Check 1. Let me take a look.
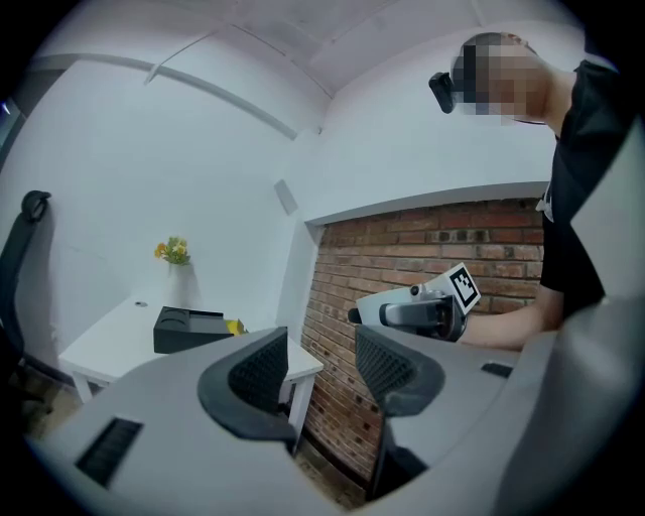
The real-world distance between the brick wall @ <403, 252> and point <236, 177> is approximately 1.00 m.
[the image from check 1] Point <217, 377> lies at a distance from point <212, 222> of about 0.92 m.
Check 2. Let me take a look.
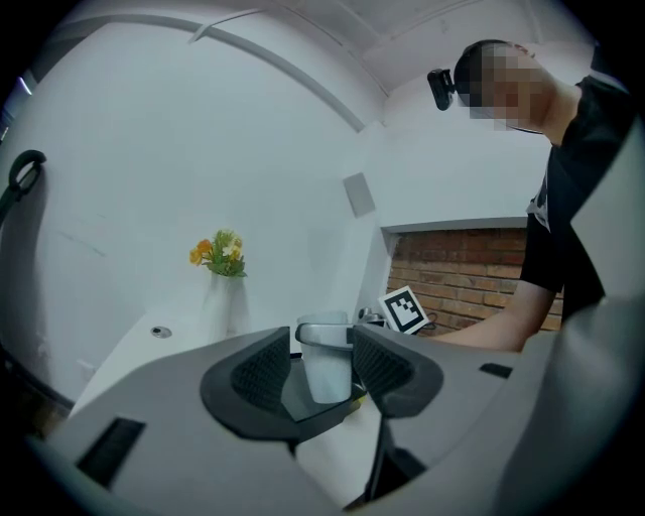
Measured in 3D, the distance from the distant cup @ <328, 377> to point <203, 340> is 0.39 m.
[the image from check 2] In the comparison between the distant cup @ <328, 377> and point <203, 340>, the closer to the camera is the distant cup @ <328, 377>.
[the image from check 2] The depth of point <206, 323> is 0.35 m.
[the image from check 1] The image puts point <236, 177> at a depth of 0.79 m.
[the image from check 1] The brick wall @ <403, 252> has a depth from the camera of 0.59 m.
